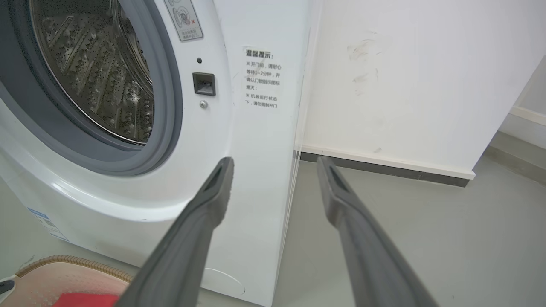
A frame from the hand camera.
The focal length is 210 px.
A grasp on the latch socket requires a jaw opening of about 2.2 cm.
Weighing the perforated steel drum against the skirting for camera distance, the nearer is the perforated steel drum.
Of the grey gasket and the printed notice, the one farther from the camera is the grey gasket.
